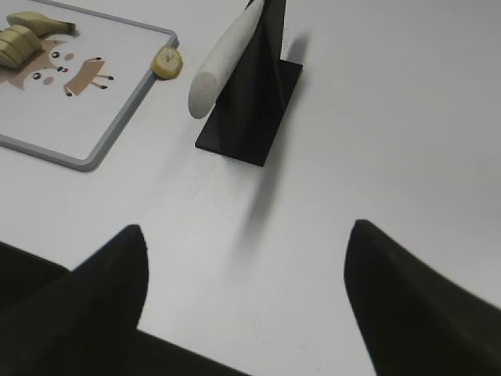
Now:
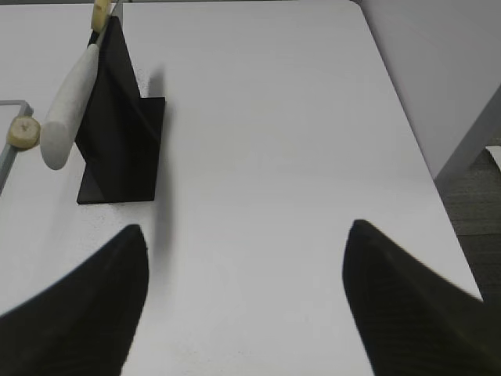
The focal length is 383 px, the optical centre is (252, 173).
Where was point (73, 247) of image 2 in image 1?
[180, 185]
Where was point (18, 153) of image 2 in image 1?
[156, 81]
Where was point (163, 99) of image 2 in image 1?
[300, 66]
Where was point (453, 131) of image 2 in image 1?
out of view
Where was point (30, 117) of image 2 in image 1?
[175, 49]
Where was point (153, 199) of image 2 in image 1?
[262, 165]
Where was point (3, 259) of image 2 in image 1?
[121, 175]
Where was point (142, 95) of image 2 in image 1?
[281, 57]
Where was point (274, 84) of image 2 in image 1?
[423, 83]
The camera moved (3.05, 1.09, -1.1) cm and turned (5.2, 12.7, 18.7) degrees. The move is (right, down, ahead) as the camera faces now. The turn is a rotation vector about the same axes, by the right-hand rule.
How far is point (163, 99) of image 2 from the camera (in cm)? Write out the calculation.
Match in image 1: (300, 66)
Lens distortion: small
Corrected for the turn = (300, 66) rotated by (-5.2, -12.7, -18.7) degrees = (185, 106)
Disparity in x = 185 - 163 = 22 px
Pixels from centre = 185 - 252 = -67 px
Depth = (focal length × move right - pixels from centre × move ahead) / disparity = (383 × 3.05 - (-67) × (-1.1)) / 22 = (1168.15 - 73.7) / 22 = 1094.45 / 22 = 49.7 cm
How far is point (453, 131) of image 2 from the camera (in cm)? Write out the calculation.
Match in image 1: out of view, so can't triangulate
Depth ≈ 38.7 cm
